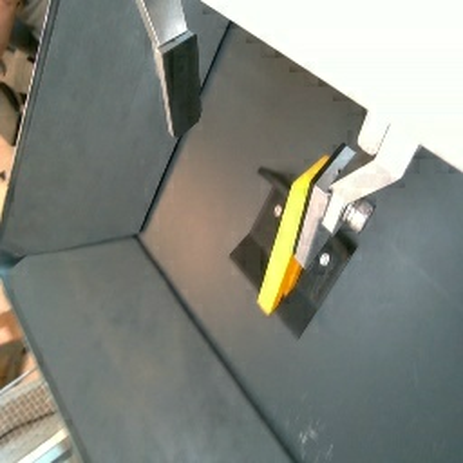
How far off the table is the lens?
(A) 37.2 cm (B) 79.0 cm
(A) 37.2 cm
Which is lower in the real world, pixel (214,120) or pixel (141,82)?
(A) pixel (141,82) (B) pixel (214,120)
(B) pixel (214,120)
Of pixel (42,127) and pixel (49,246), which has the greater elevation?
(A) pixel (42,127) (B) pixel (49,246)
(A) pixel (42,127)
